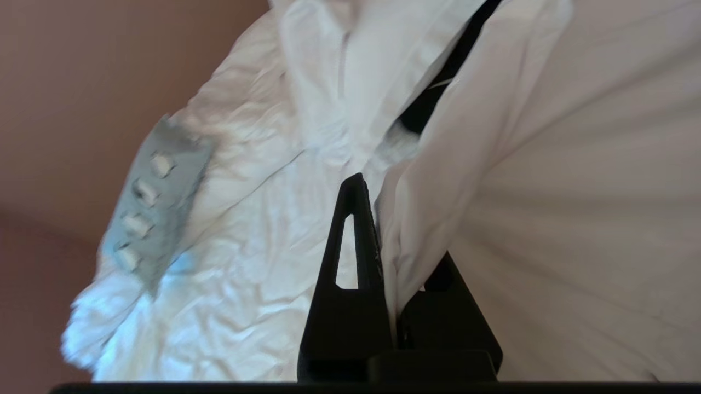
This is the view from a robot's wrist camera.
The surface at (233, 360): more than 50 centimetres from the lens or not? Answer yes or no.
Yes.
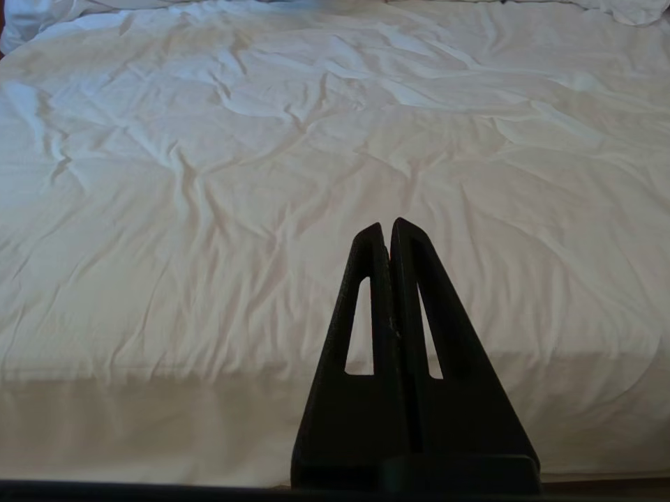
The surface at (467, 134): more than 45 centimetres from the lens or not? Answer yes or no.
Yes.
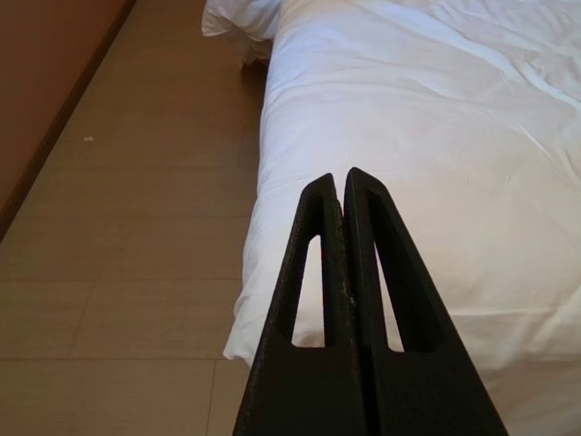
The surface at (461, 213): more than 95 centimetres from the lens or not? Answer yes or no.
No.
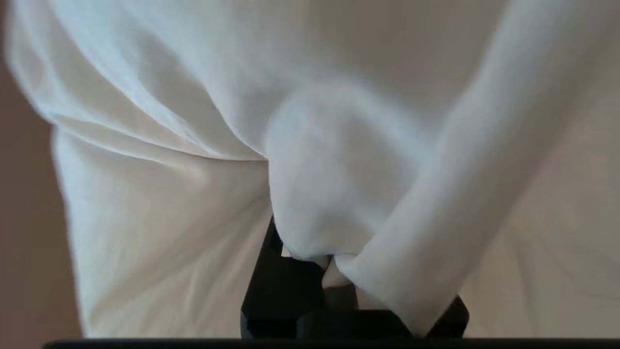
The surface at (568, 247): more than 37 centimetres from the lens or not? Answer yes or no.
No.
